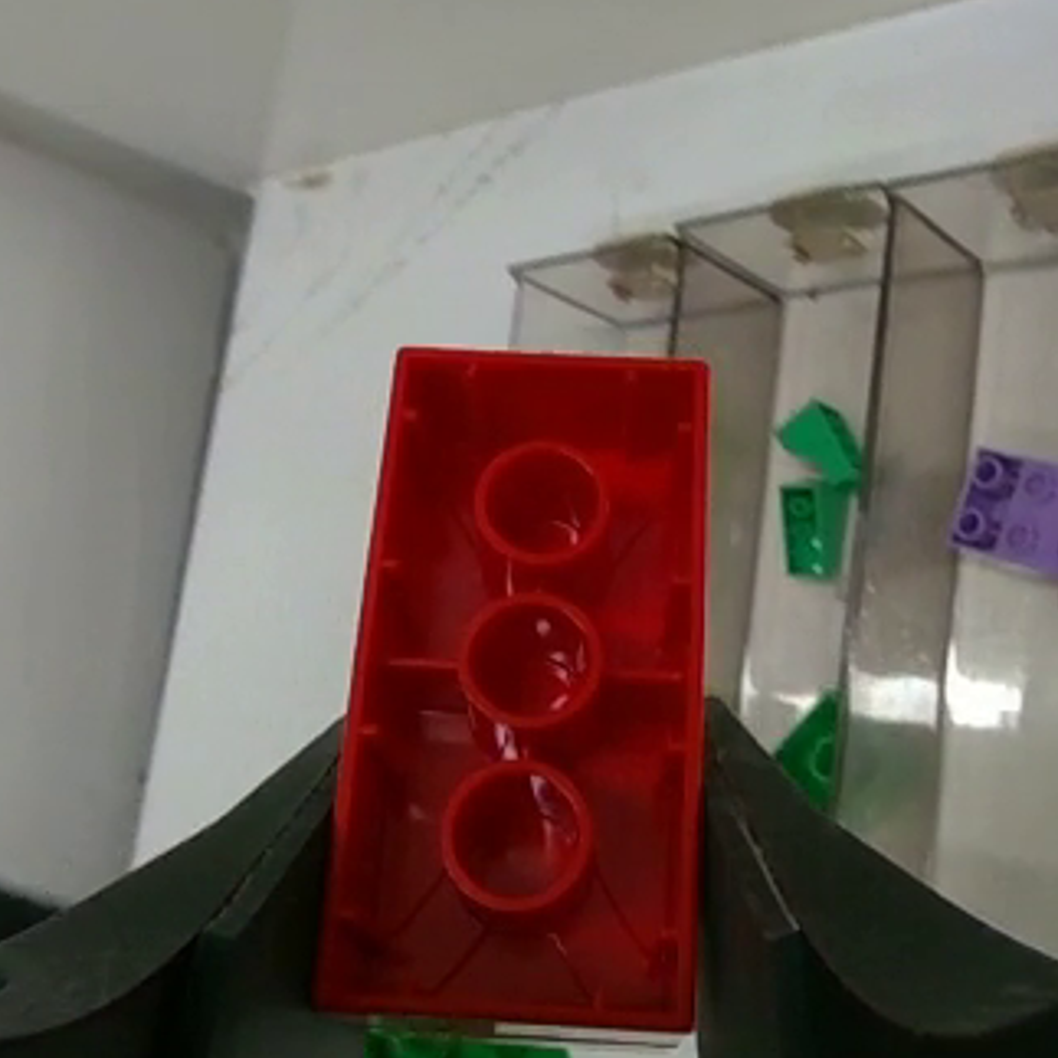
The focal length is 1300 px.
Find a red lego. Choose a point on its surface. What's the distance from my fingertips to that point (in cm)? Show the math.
Where the fingertips would meet: at (534, 731), depth ≈ 14.9 cm
Red lego: at (512, 889), depth ≈ 11.5 cm
Forward = object depth − fingertip depth = 11.5 − 14.9 = -3.4 cm
Right of the fingertips ≈ -0.1 cm
Down from the fingertips ≈ 1.0 cm
Total distance = √(forward² + right² + down²) = √((-3.4)² + (-0.1)² + 1.0²) = 3.5 cm
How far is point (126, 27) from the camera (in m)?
0.57
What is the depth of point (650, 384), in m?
0.13
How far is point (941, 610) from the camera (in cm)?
41.2
